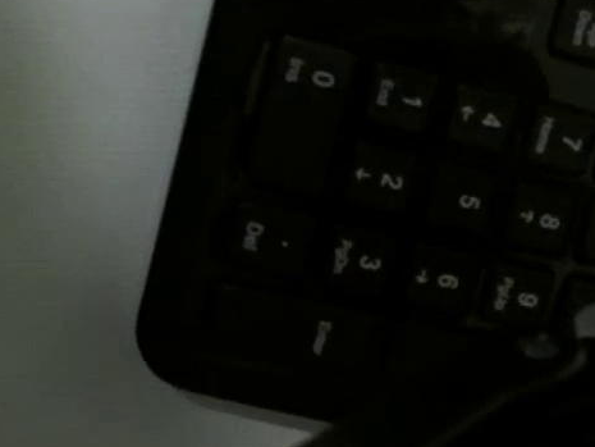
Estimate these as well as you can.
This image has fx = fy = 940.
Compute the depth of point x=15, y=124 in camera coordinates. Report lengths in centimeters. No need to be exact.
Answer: 22 cm
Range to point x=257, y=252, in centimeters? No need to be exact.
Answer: 22 cm
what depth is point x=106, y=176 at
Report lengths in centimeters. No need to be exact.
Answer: 23 cm
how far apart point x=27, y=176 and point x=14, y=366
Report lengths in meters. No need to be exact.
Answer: 0.04 m
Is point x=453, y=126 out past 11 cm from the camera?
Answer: yes
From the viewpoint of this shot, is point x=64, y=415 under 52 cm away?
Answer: yes
